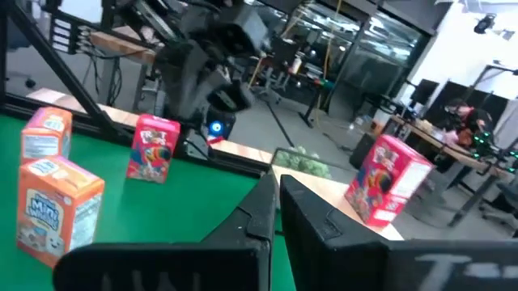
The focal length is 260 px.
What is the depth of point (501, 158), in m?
2.682
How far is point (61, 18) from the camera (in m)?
1.460
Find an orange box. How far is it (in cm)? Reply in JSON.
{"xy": [60, 190], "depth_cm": 27.1}
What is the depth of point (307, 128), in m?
4.315
